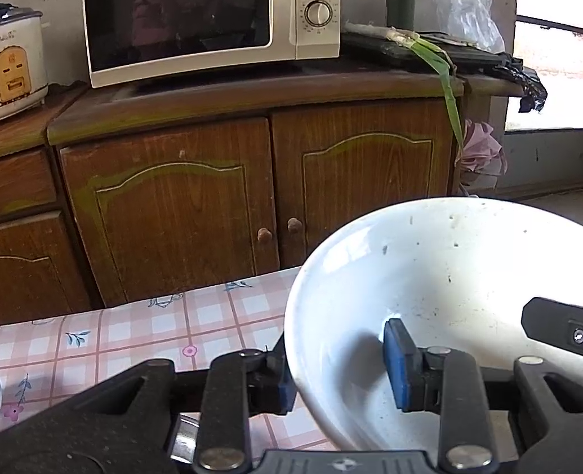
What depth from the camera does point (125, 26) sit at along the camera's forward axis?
0.622 metres

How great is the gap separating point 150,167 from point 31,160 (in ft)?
0.729

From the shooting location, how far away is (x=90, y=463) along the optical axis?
2.21 inches

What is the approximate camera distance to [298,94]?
2.223 feet

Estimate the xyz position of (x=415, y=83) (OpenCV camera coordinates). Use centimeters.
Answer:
(22.2, -28.2, 70.9)

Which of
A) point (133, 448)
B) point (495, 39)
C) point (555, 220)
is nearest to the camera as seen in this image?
point (133, 448)

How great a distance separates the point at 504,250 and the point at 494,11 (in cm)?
137.9

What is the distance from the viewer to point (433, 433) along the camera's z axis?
0.472 feet

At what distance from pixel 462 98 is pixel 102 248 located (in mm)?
760

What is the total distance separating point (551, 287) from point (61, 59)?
3.906 ft

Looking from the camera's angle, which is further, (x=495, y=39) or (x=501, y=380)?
(x=495, y=39)

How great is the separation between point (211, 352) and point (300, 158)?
381mm

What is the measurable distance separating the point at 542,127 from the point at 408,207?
1966mm

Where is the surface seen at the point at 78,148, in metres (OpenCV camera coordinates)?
(-0.363, -0.146, 0.632)

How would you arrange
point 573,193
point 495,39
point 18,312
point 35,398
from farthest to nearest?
point 573,193
point 495,39
point 18,312
point 35,398

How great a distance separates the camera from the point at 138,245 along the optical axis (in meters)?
0.741

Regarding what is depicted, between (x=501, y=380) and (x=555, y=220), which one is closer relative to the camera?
(x=501, y=380)

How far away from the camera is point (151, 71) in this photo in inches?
26.43

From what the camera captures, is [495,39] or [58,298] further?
[495,39]

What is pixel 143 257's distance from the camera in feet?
2.473

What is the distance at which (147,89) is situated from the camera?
0.730 metres

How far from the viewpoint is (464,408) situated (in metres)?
0.071

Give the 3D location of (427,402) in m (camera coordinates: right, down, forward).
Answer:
(0.035, 0.044, 0.102)
